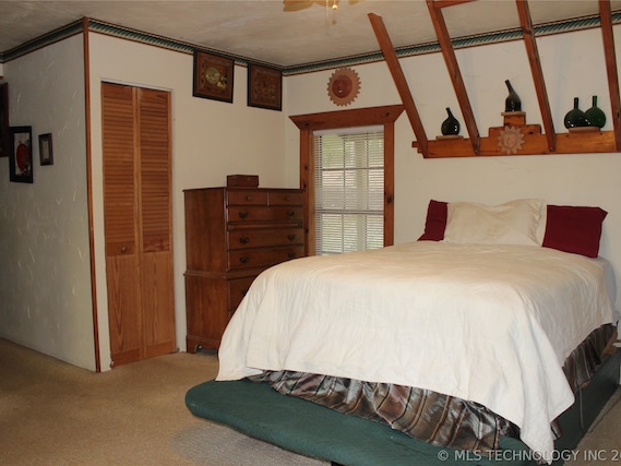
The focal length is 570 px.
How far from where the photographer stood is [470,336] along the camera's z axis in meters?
2.07

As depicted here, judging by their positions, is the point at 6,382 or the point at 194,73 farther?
the point at 194,73

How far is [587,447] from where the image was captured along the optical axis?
104 inches

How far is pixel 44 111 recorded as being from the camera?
3983mm

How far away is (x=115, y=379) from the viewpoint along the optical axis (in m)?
3.62

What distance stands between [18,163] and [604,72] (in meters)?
4.09

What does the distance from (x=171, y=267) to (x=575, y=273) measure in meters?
2.73

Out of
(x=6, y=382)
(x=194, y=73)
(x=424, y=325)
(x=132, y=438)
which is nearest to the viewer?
(x=424, y=325)

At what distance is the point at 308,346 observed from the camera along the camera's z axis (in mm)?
2487

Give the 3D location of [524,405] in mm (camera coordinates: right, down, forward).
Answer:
(720, 581, 1940)

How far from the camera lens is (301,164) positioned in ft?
16.5

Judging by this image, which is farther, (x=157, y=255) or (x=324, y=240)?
(x=324, y=240)

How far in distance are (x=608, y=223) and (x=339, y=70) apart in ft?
7.75

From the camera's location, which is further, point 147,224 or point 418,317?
point 147,224

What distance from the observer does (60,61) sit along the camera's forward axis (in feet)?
12.5

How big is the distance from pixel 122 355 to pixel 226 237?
1.08 meters

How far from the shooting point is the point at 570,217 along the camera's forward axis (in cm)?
353

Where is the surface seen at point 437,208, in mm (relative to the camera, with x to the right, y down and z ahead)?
(902, -171, 4093)

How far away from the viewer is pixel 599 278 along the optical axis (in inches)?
119

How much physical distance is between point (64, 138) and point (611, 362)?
12.0 feet

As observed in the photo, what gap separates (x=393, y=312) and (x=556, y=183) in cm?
207

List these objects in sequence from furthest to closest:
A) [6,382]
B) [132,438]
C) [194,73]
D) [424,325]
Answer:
[194,73], [6,382], [132,438], [424,325]

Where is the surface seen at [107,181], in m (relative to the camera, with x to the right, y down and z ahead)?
(-1.36, -0.34, 3.79)
